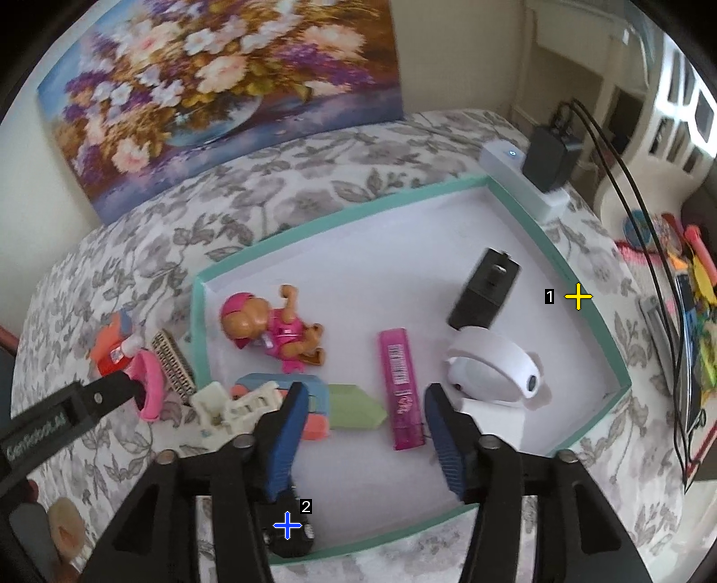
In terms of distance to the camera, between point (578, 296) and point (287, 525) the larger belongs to point (578, 296).
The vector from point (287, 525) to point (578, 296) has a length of 10.5 inches.
